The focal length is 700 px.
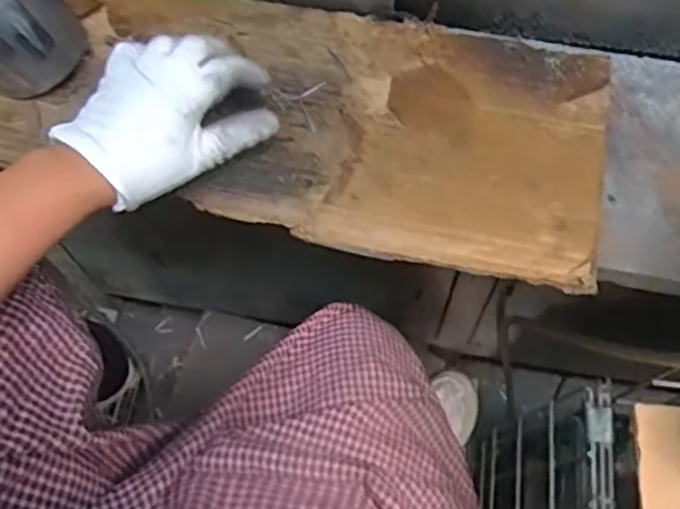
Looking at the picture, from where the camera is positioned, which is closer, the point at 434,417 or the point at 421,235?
the point at 421,235

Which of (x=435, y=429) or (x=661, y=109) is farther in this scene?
(x=435, y=429)

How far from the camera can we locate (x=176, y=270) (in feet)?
3.590

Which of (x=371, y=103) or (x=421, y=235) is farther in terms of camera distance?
(x=371, y=103)

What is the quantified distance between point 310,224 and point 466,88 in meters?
0.170

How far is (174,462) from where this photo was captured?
0.520 meters

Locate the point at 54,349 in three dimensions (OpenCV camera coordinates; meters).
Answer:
(-0.203, 0.067, 0.503)

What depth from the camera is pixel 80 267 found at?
110.8 centimetres

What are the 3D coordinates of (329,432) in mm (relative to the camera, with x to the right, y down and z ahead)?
(-8, 142, 566)

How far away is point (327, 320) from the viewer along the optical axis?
0.685 m

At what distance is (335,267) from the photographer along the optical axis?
1004mm

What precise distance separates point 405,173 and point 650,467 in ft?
1.326

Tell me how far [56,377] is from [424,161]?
0.302 metres

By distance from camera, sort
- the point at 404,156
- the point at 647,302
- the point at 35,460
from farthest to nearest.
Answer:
the point at 647,302
the point at 404,156
the point at 35,460

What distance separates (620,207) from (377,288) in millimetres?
553

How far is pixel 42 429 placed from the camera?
458 millimetres

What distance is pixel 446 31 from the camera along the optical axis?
57.9 cm

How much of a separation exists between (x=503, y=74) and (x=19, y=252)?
37.4cm

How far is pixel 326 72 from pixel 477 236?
7.24 inches

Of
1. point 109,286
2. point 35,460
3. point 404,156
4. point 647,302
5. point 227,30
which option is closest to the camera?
point 35,460

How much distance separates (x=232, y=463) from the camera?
0.532 metres

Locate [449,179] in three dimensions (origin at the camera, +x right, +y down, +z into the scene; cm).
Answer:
(7.9, -5.4, 50.4)

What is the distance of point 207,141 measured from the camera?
468 mm
